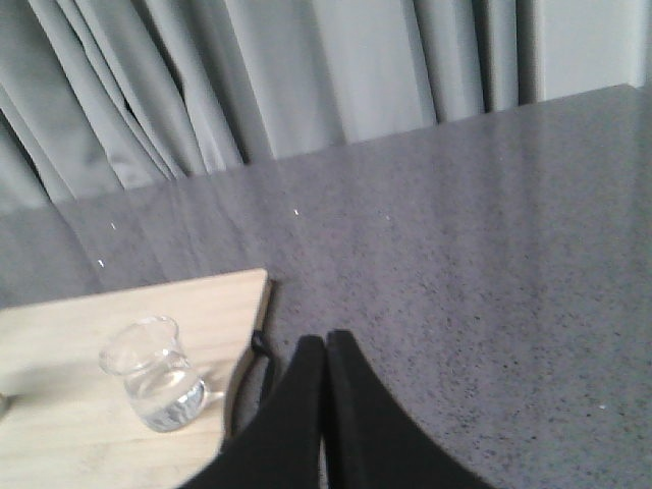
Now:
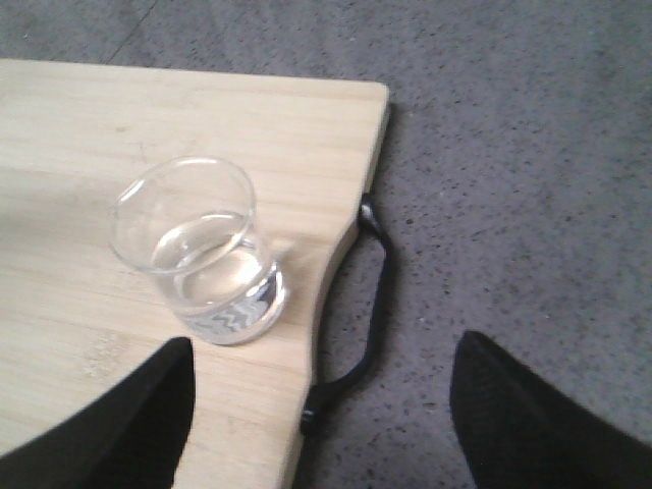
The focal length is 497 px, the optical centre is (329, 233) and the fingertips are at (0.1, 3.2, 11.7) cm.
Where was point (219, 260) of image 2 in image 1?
[166, 378]
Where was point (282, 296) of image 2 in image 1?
[206, 397]
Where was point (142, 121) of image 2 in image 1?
[108, 325]
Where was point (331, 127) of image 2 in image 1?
[233, 299]
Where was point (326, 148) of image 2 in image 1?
[230, 311]
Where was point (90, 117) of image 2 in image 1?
[73, 330]
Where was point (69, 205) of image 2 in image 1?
[64, 382]
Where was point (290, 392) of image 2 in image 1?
[213, 443]
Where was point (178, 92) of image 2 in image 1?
[132, 302]
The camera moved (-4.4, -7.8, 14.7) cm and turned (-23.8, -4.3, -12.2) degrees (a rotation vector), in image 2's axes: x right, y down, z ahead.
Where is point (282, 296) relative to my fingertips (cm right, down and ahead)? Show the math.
Same point in image 1: (206, 397)
Lens distortion: small
With the camera's turn undone = (206, 397) rotated by (23.8, 4.3, 12.2) degrees = (240, 161)
Disparity in y = 161 − 296 = -135 px
Pixels from centre = 161 − 233 = -72 px
Depth = (focal length × move down − pixels from centre × move ahead) / disparity = (497 × (-7.8) − (-72) × 14.7) / (-135) = (-3876.6 − (-1058.4)) / (-135) = -2818.2 / (-135) = 20.9 cm
Right of the camera = (x − centre x) × depth / focal length = (282 − 329) × 20.9 / 497 = -2.0 cm
Down from the camera = (y − centre y) × depth / focal length = (296 − 233) × 20.9 / 497 = 2.6 cm
From the fingertips = (right, down, depth) − fingertips = (-2.0, 2.6, 20.9) − (0.1, 3.2, 11.7) = (-2.1, -0.6, 9.2) cm
If I closed now, would that point be between the fingertips? no
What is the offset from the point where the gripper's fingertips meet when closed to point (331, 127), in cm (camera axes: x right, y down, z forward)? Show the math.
Same point in image 1: (233, 299)
Lens distortion: small
With the camera's turn undone = (233, 299) rotated by (23.8, 4.3, 12.2) degrees = (279, 71)
Disparity in y = 71 − 127 = -56 px
Pixels from centre = 71 − 233 = -162 px
Depth = (focal length × move down − pixels from centre × move ahead) / disparity = (497 × (-7.8) − (-162) × 14.7) / (-56) = (-3876.6 − (-2381.4)) / (-56) = -1495.2 / (-56) = 26.7 cm
Right of the camera = (x − centre x) × depth / focal length = (331 − 329) × 26.7 / 497 = 0.1 cm
Down from the camera = (y − centre y) × depth / focal length = (127 − 233) × 26.7 / 497 = -5.7 cm
From the fingertips = (right, down, depth) − fingertips = (0.1, -5.7, 26.7) − (0.1, 3.2, 11.7) = (0.0, -8.9, 15.0) cm
If I closed now, would that point be between the fingertips? no
